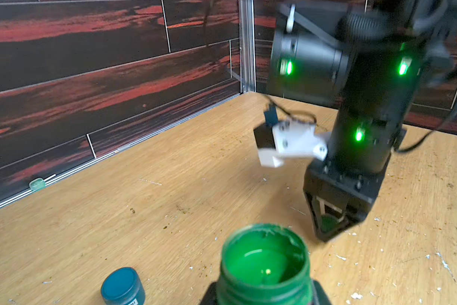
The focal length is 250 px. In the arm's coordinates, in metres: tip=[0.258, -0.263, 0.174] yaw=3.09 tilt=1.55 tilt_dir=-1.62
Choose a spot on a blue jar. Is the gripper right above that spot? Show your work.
Blue jar: pixel (122, 290)
Going straight down, the gripper lands at: (260, 291)
Error right in the image ≈ -0.136 m
Error up in the image ≈ 0.090 m
Image right, in the arm's axes = (cos(yaw), sin(yaw)) = (cos(3.09), sin(3.09)) = (-0.999, 0.052)
Image up, in the arm's axes = (-sin(yaw), cos(yaw)) = (-0.052, -0.999)
Move = error right × image right + error up × image up = -0.136 × (-0.999, 0.052) + 0.090 × (-0.052, -0.999) = (0.131, -0.097) m
New position = tip + move = (0.258, -0.263) + (0.131, -0.097) = (0.389, -0.360) m
Distance to move = √(0.131² + (-0.097)²) = 0.163 m
Lined up (within 0.02 m)? 0.163 ≥ 0.02, so no
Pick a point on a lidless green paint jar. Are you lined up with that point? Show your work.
Lidless green paint jar: pixel (264, 290)
Going straight down, the gripper lands at: (260, 291)
Error right in the image ≈ 0.002 m
Error up in the image ≈ -0.018 m
Image right, in the arm's axes = (cos(yaw), sin(yaw)) = (cos(3.09), sin(3.09)) = (-0.999, 0.052)
Image up, in the arm's axes = (-sin(yaw), cos(yaw)) = (-0.052, -0.999)
Move = error right × image right + error up × image up = 0.002 × (-0.999, 0.052) + (-0.018) × (-0.052, -0.999) = (-0.001, 0.018) m
New position = tip + move = (0.258, -0.263) + (-0.001, 0.018) = (0.257, -0.245) m
Distance to move = √((-0.001)² + 0.018²) = 0.018 m
Lined up (within 0.02 m)? 0.018 < 0.02, so yes
